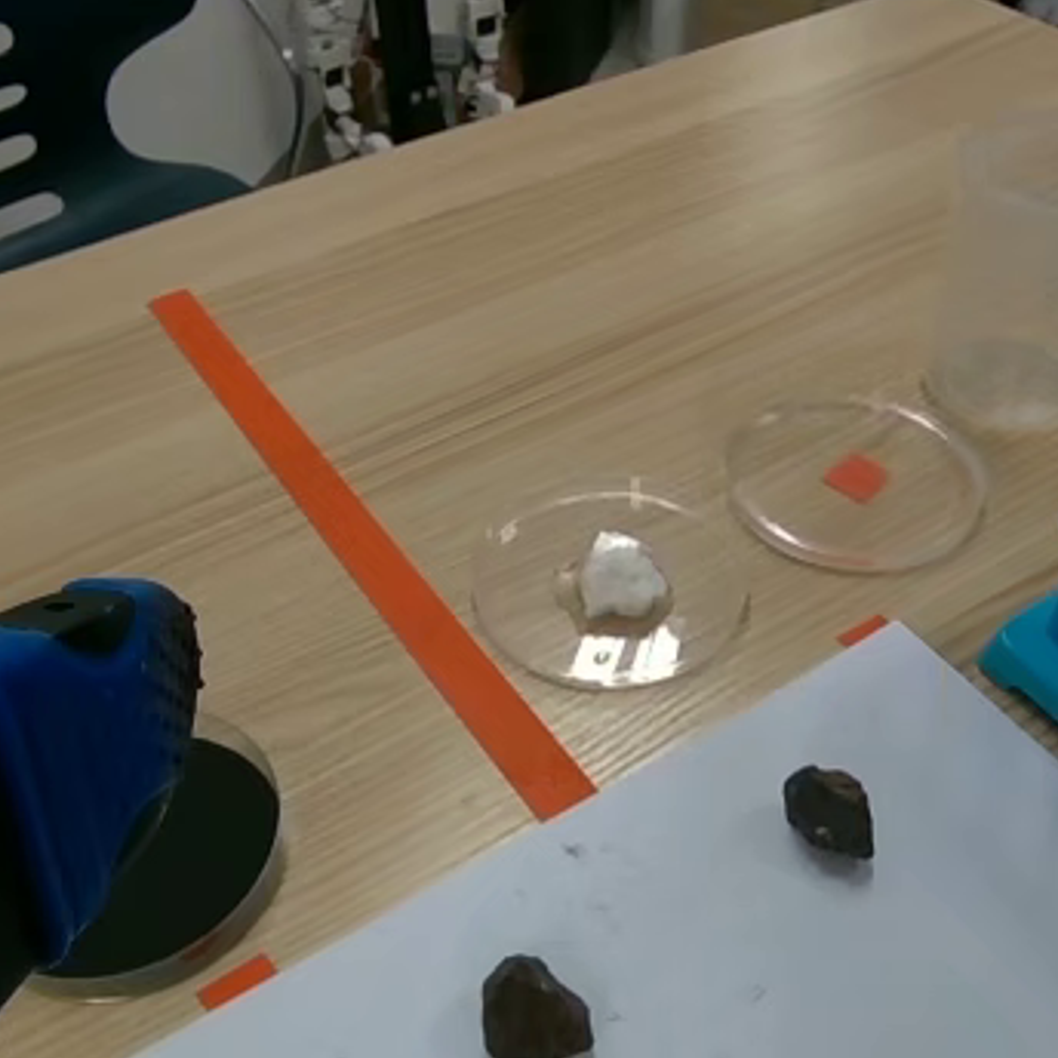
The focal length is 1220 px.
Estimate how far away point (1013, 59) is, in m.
0.681
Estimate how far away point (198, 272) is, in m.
0.543
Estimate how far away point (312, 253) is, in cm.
55.2
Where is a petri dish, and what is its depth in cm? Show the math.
Position in the image: (530, 555)
Opposite edges: (479, 620), (733, 557)
Apparent size = sqrt((733 - 479)^2 + (620 - 557)^2) = 262 px
Actual size: about 8.9 cm
Distance = focal length * actual size / apparent size = 1220 * 8.9 / 262 = 41.4 cm
